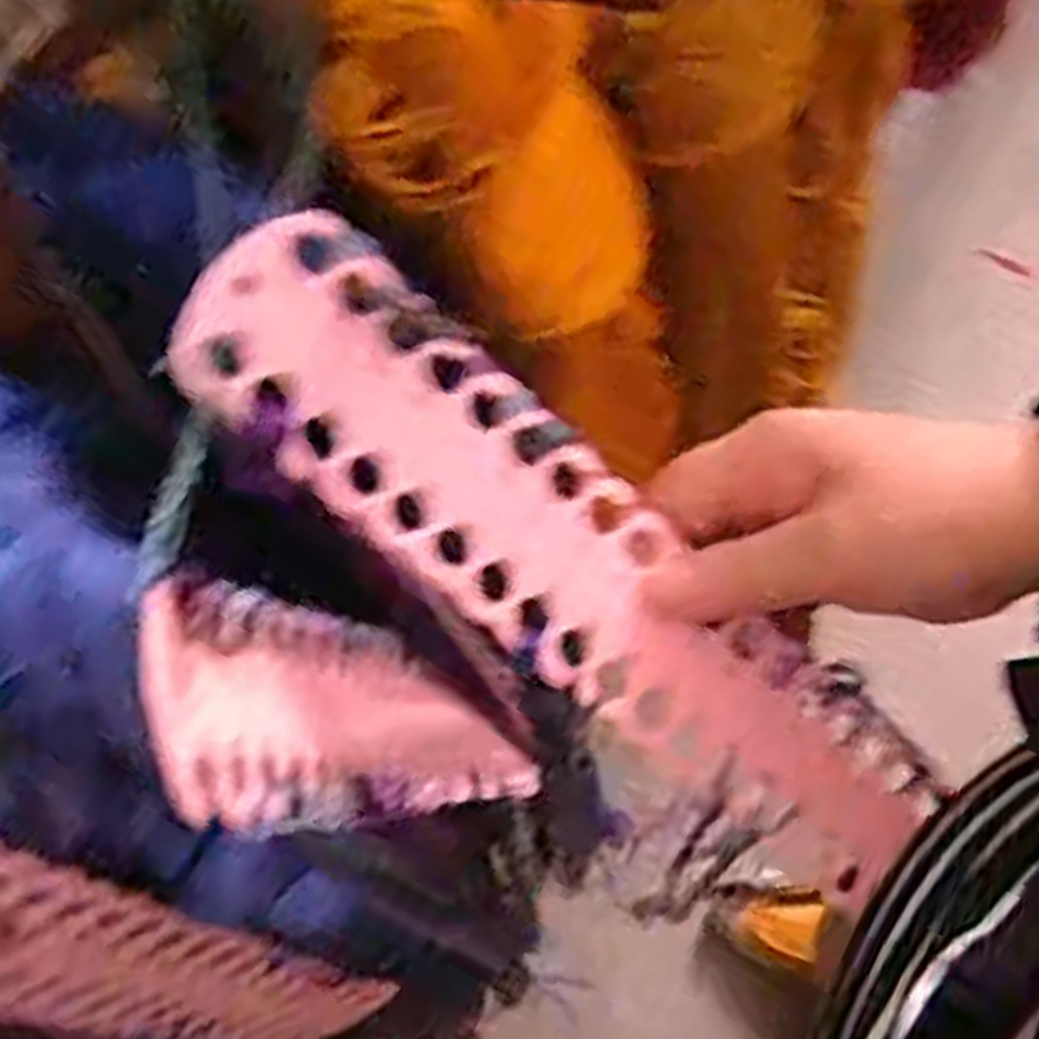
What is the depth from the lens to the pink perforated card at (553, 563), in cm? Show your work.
Edge pixels: (189, 289), (867, 897)
Physical size across the view ≈ 26.6 cm
Apparent size = sqrt((867 - 189)^2 + (897 - 289)^2) = 911 px
Focal length ≈ 1220 px
Distance from the camera = focal length * physical size / apparent size = 1220 * 26.6 / 911 = 35.6 cm
